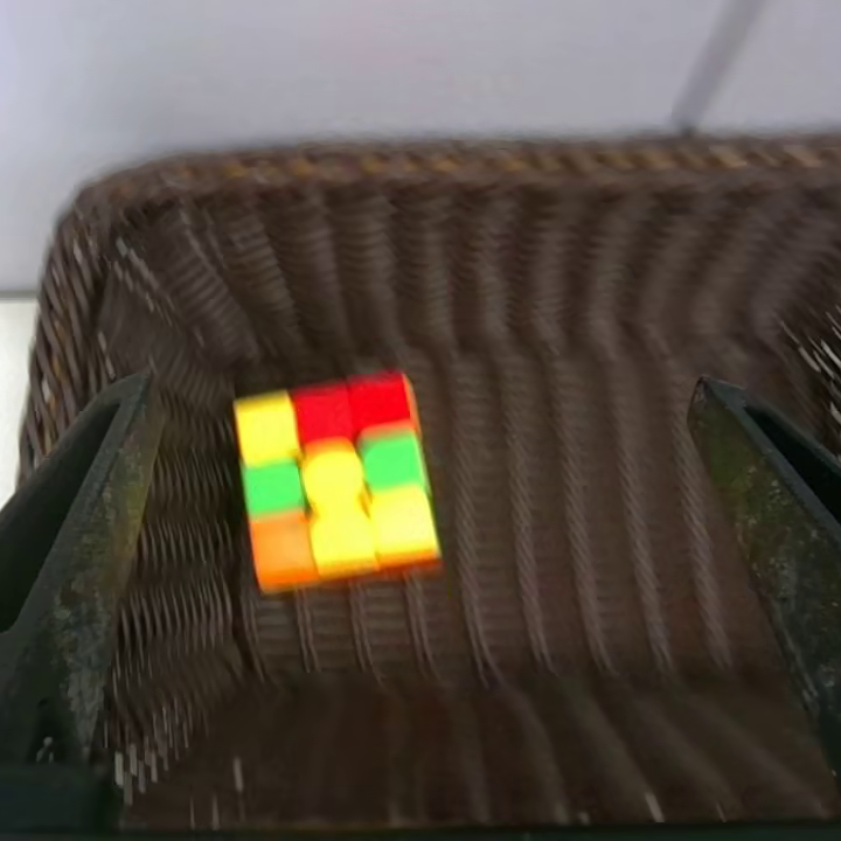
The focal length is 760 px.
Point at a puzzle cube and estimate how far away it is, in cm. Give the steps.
Location: (339, 506)
Endpoints: (317, 384), (351, 576)
Span in pixels = √((351 - 317)² + (576 - 384)²) = 195 px
Physical span ≈ 6.1 cm
Distance from the camera = focal length · physical span / span in pixels = 760 · 6.1 / 195 = 23.8 cm
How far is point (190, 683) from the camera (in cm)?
24.6
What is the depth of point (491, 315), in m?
0.285
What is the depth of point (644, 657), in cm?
27.2
